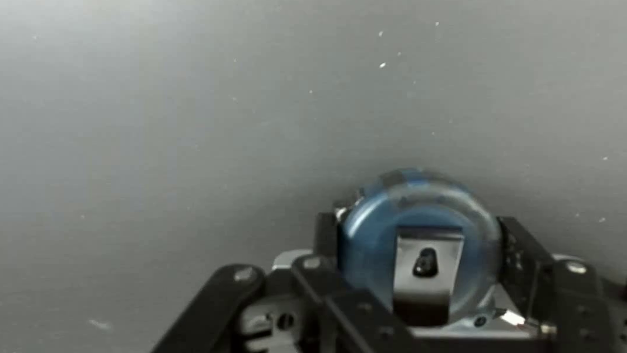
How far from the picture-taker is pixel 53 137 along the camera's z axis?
20.7 centimetres

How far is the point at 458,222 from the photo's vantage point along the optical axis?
144 mm

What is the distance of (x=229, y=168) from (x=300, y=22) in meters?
0.073

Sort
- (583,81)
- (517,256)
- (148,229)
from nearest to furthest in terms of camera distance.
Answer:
(517,256)
(583,81)
(148,229)

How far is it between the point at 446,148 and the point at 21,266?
217mm

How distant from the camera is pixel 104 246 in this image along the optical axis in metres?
0.218

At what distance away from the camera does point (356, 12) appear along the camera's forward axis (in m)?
0.186

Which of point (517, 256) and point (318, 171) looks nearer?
point (517, 256)

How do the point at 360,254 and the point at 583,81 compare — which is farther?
the point at 583,81

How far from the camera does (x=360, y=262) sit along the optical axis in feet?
0.502

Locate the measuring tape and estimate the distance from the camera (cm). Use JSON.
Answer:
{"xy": [424, 248], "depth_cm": 14.3}

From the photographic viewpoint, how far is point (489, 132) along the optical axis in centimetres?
19.2

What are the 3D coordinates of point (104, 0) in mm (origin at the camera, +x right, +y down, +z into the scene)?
(-89, -75, 192)

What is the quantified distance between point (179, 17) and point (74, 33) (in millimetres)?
47

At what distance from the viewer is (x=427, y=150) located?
0.196 metres

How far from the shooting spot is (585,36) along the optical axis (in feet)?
0.592

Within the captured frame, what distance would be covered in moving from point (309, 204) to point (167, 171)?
0.068 meters

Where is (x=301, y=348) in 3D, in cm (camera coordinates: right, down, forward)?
(-0.3, 4.9, 12.0)
